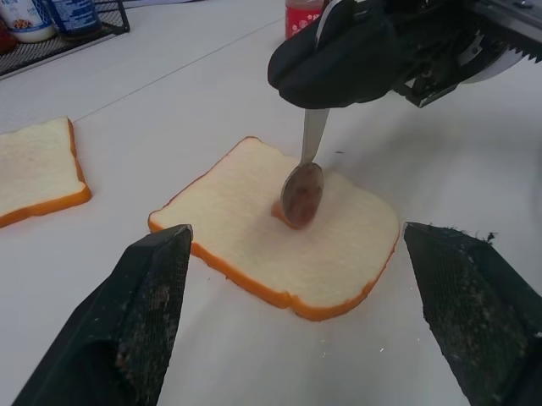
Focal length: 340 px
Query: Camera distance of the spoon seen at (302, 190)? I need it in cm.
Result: 18.3 centimeters
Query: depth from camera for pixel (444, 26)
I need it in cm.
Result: 12.3 centimeters
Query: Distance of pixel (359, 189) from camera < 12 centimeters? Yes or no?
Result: No
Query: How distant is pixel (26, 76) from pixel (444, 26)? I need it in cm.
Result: 44.3 centimeters
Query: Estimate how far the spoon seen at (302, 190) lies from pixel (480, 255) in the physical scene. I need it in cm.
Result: 11.7 centimeters
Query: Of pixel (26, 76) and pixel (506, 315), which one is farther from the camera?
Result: Pixel (26, 76)
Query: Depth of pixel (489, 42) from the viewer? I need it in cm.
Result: 13.2 centimeters
